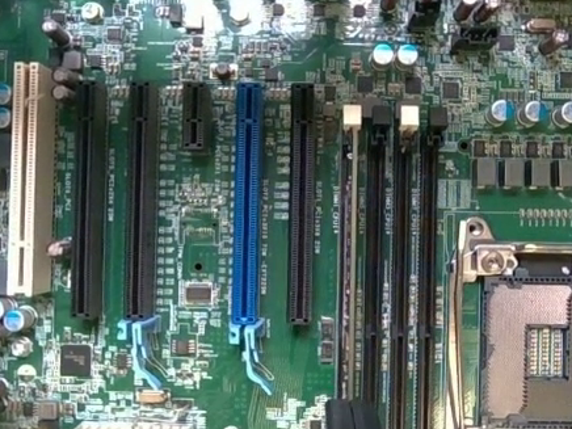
Tell me how far into the scene the open CPU socket at <545, 337> sits, measured from the camera. Answer in mm. No need to be exact. -> ~195 millimetres
How far is pixel <215, 361> from where the picture was taken (mm)? No need to be exact. -> ~203 millimetres
Distance of pixel <341, 265> from the lens (mm)? No need to be exact. -> ~199 millimetres
How far off is pixel <566, 106> from whoever took this picture (mm)? No need to be exact. -> ~191 millimetres
Give me the depth of pixel <122, 189>. Answer in mm. No need to be exact. -> ~208 millimetres
Has pixel <114, 15> got more than 400 millimetres of space between it and the camera? (Y/N) -> N
